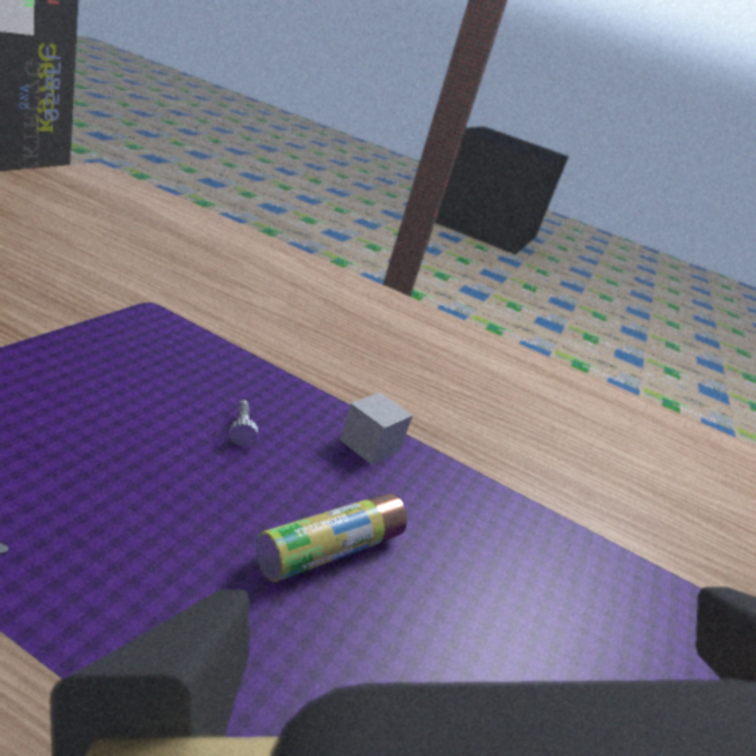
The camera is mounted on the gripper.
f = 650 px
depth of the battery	28.0cm
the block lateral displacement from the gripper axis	left 1.6cm
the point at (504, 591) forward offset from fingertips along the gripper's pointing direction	16.6cm
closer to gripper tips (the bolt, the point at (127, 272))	the bolt
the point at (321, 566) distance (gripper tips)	16.3cm
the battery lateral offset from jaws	left 3.8cm
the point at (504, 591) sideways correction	right 4.3cm
